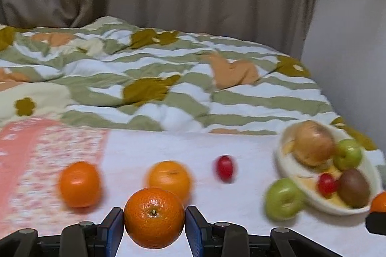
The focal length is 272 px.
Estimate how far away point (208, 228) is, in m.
0.114
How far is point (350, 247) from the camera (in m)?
0.285
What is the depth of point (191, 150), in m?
0.409
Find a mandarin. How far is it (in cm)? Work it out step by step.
Pixel: (154, 217)
Opposite edges: (154, 187), (154, 249)
Span in the image = 249 − 187 = 62 px
Real span ≈ 3.3 cm
Distance = focal length × real span ÷ span in the image = 272 × 3.3 ÷ 62 = 14.5 cm
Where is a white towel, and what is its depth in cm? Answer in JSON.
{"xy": [247, 161], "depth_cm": 39.7}
